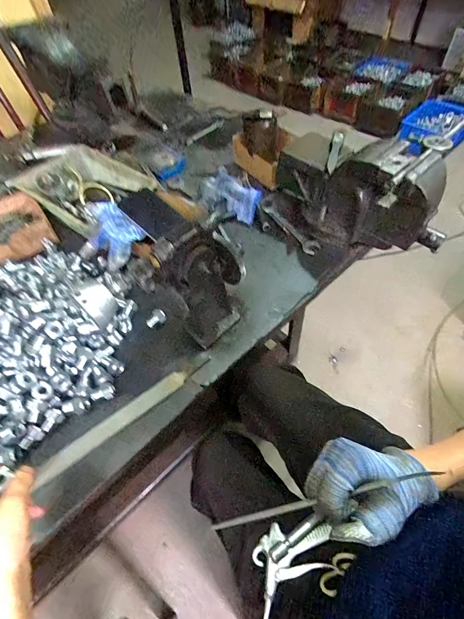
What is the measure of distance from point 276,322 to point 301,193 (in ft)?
0.94

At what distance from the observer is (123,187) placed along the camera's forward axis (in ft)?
2.34

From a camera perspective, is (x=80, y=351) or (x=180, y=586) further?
(x=180, y=586)

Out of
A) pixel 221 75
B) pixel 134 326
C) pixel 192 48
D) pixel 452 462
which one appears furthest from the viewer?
pixel 221 75

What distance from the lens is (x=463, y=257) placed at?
1567 mm

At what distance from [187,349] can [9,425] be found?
248 mm

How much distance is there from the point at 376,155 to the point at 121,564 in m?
1.06

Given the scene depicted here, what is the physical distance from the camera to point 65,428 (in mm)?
413

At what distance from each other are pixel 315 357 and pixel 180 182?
0.71 metres

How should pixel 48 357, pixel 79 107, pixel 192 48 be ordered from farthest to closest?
pixel 192 48, pixel 79 107, pixel 48 357

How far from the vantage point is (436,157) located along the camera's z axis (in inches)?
20.15

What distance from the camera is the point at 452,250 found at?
5.151 ft

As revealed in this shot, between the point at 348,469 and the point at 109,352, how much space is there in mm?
370

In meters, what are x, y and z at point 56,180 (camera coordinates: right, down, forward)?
(-0.353, -0.254, 0.687)

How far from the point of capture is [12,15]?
170.9 cm

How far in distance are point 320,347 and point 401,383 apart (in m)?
0.31

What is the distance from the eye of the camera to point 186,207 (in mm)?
657

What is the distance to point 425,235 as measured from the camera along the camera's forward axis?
539mm

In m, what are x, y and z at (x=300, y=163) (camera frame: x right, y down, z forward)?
(0.130, -0.268, 0.609)

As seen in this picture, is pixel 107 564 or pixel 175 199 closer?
pixel 175 199

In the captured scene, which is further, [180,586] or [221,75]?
[221,75]

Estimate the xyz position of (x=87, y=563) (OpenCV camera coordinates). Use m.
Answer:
(-0.359, 0.632, 0.725)

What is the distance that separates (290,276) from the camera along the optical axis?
57.9 cm
